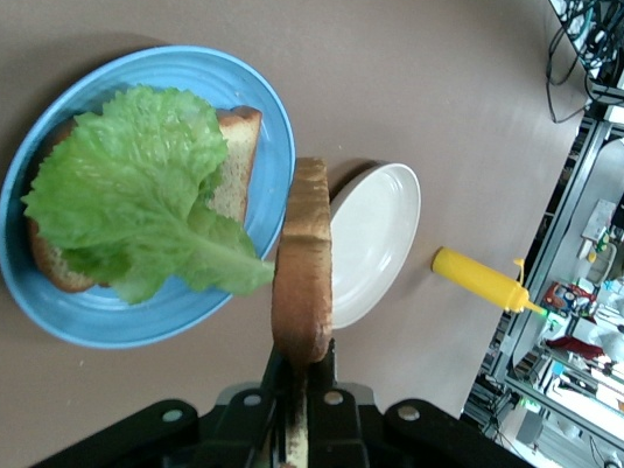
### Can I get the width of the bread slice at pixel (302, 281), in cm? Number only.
2

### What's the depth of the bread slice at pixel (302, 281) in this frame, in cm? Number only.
14

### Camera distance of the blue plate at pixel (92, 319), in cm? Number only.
28

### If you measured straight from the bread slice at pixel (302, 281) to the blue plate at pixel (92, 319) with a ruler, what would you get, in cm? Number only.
21

